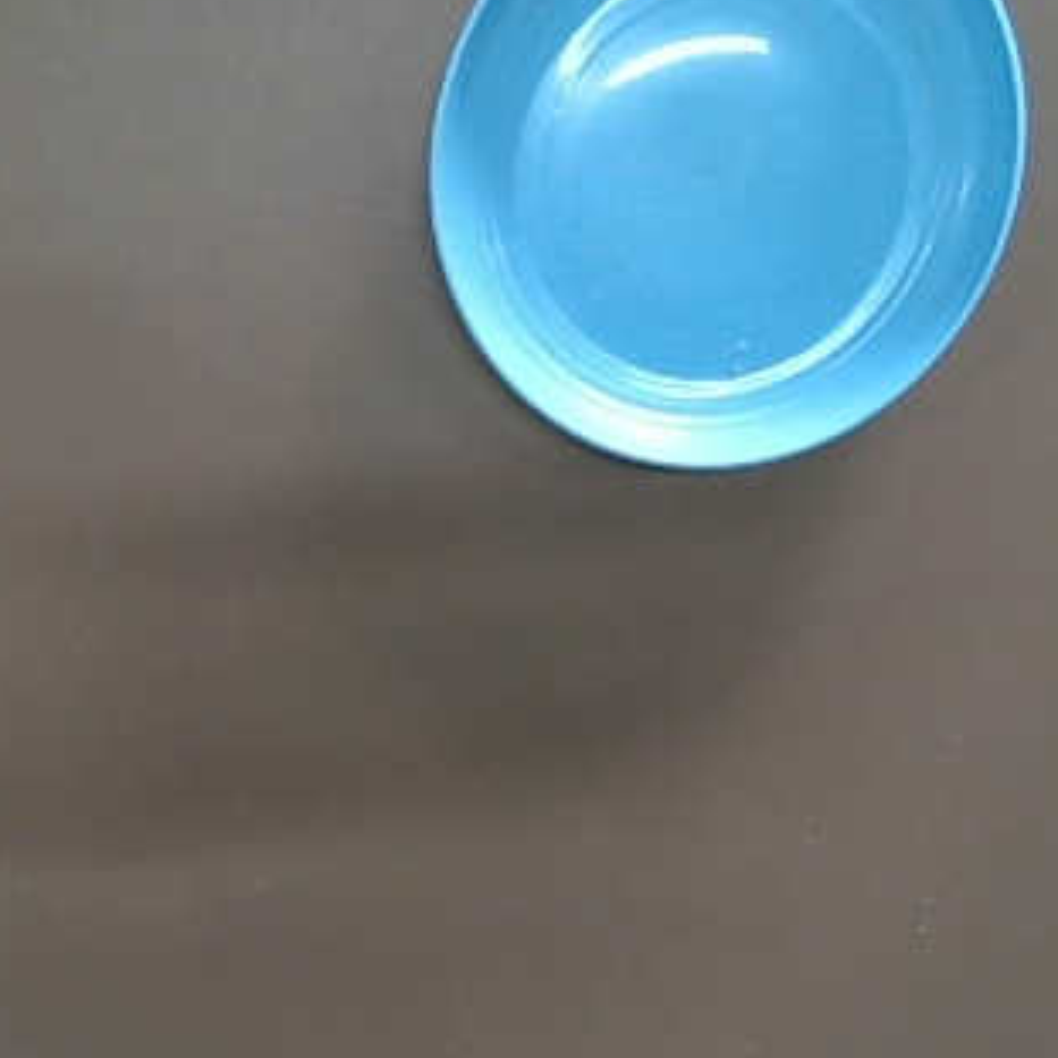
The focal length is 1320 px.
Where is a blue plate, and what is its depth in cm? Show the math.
Pixel: (726, 164)
Endpoints: (433, 180), (1022, 180)
Apparent size = 1022 - 433 = 589 px
True size ~ 19.6 cm
Distance = focal length * true size / apparent size = 1320 * 19.6 / 589 = 43.9 cm
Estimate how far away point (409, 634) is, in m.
0.530
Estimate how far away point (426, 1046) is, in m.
0.604
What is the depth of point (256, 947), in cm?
58.6
